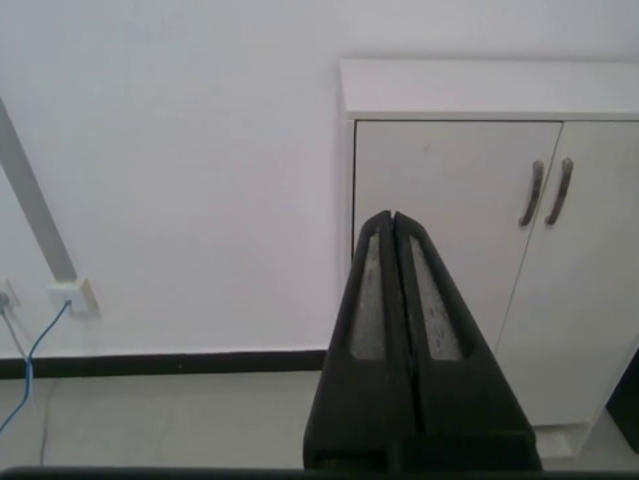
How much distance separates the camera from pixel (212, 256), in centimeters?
About 76.0 centimeters.
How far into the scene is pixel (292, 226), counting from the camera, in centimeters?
Looks like 72.4 centimeters.
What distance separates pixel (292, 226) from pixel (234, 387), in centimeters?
I'd say 37.7 centimeters.
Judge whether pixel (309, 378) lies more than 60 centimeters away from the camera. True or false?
True
